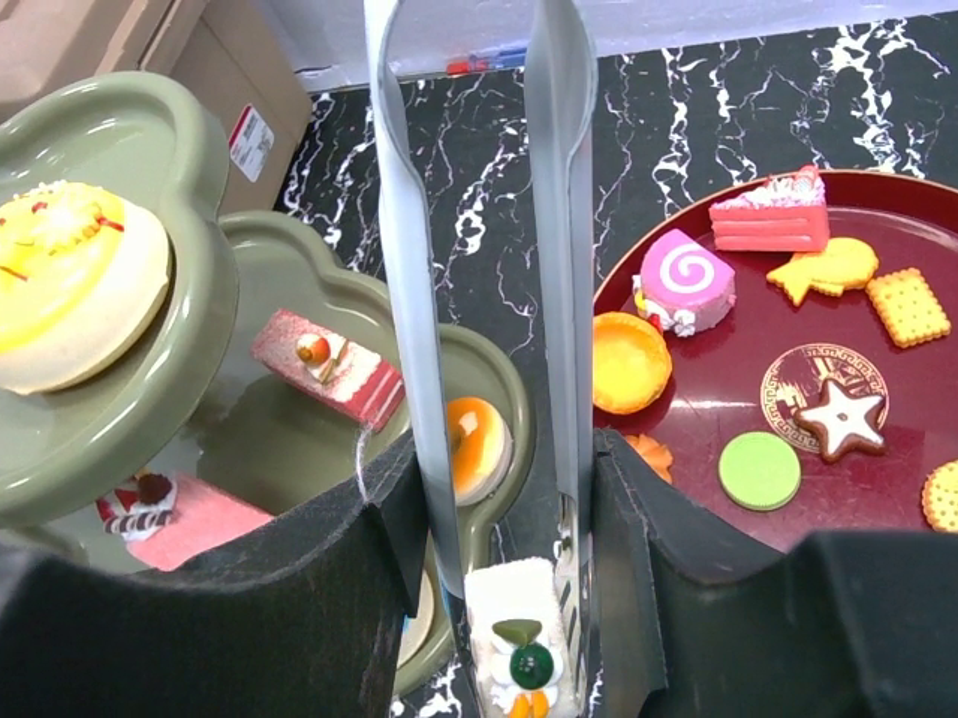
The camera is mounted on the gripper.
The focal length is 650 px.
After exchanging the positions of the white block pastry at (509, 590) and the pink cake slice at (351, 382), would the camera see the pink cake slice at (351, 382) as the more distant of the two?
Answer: No.
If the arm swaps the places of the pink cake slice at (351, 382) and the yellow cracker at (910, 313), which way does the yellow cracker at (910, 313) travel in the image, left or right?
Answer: Left.
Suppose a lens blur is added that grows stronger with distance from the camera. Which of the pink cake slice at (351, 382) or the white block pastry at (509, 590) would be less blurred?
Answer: The white block pastry.
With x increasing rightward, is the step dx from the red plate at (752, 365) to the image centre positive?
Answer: No.
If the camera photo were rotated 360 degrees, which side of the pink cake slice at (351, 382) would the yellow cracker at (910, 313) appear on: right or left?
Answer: Right.
